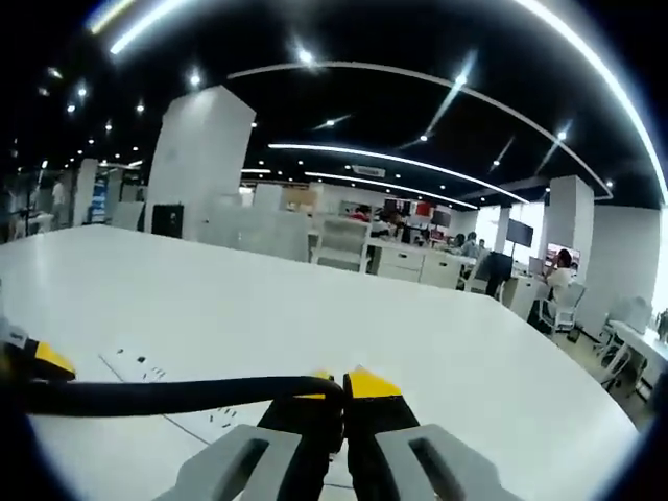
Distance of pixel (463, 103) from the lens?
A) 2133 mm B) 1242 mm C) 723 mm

A

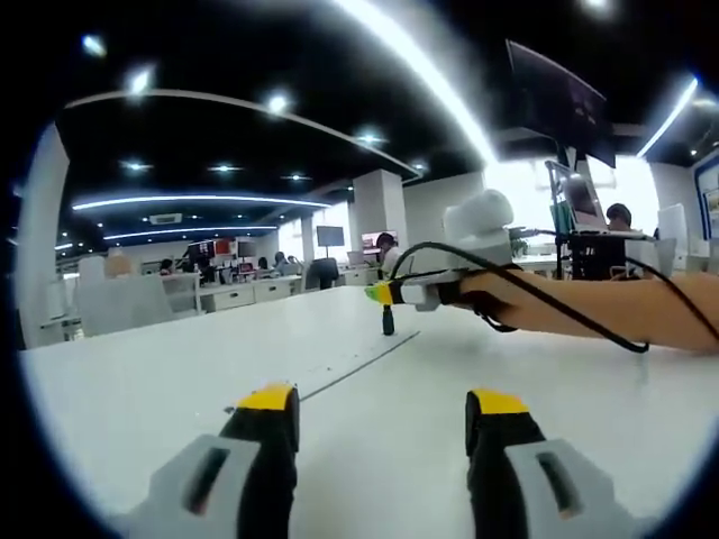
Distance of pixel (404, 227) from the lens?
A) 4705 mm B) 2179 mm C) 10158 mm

A

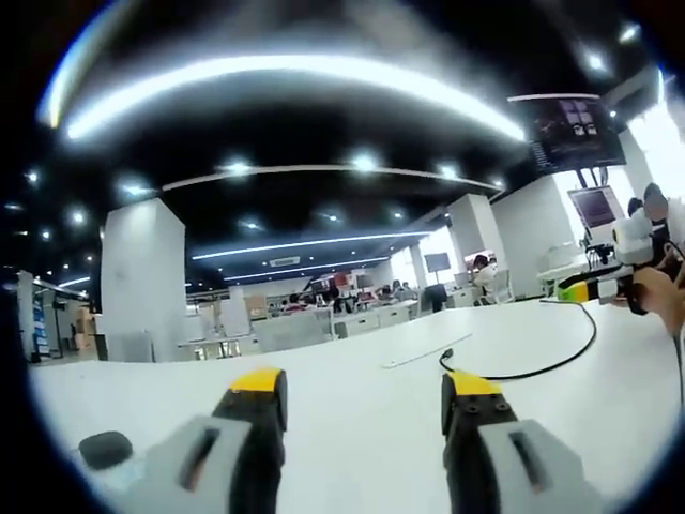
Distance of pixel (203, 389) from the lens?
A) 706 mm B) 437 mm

B

